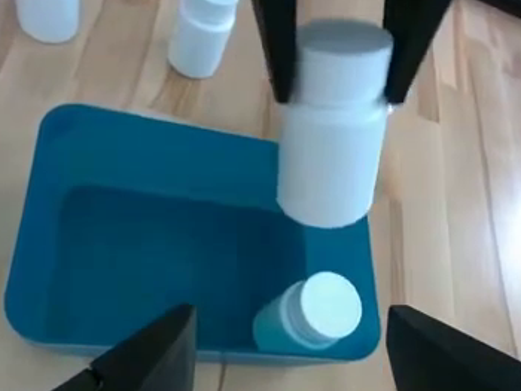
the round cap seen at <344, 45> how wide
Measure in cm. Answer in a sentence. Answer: The span of the round cap seen at <344, 45> from edge to edge is 2.9 centimetres.
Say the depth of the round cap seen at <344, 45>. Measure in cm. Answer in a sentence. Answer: Looking through the camera, the round cap seen at <344, 45> is about 15.6 centimetres away.
